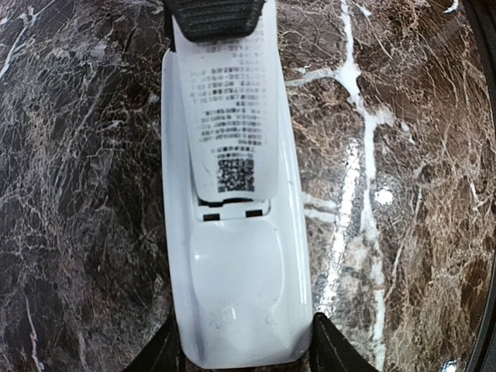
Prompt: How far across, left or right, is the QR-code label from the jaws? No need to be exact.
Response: 4 mm to the left

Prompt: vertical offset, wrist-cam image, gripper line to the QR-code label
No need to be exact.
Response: 62 mm up

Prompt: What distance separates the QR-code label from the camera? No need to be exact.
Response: 71 mm

